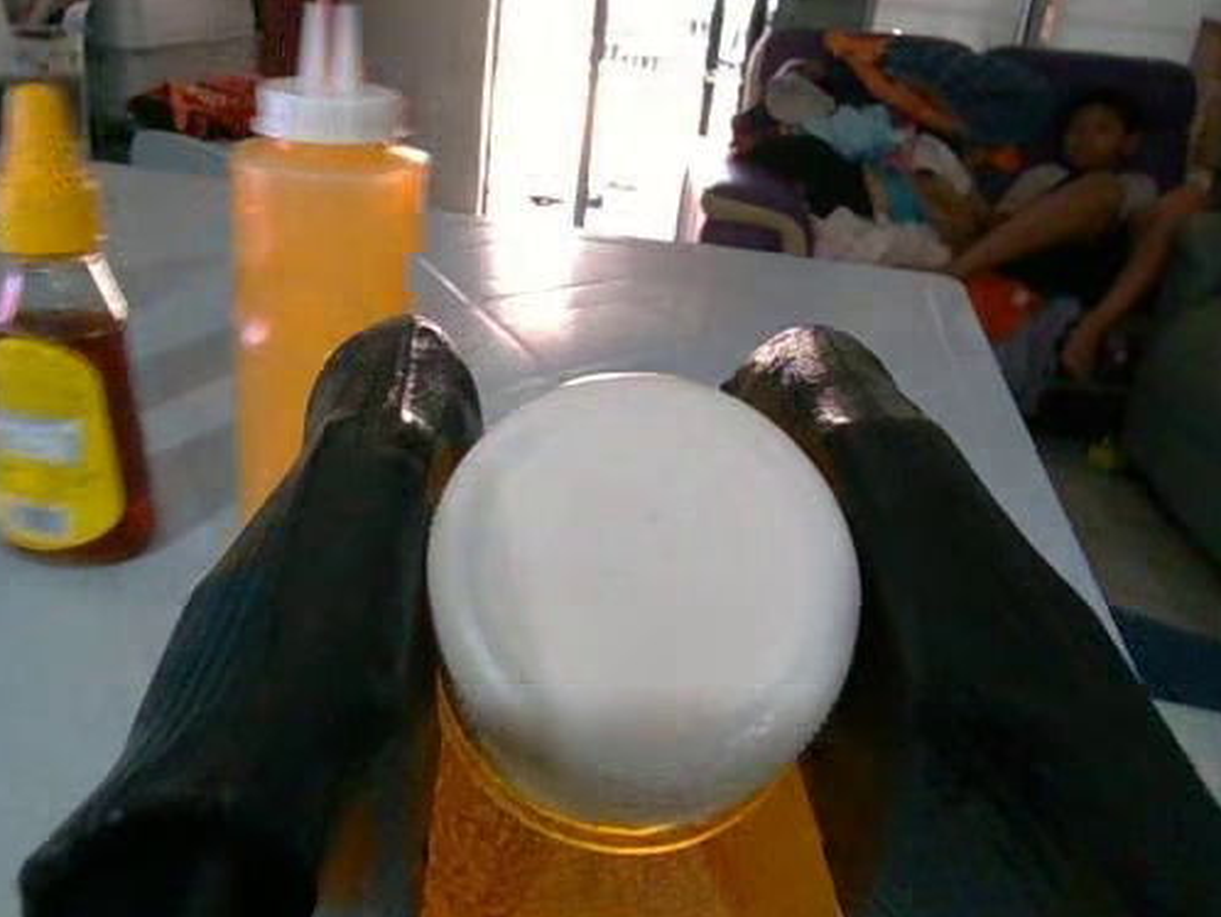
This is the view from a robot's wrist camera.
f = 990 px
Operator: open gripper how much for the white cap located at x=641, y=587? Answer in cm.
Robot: around 2.7 cm
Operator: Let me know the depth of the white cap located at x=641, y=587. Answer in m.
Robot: around 0.063 m
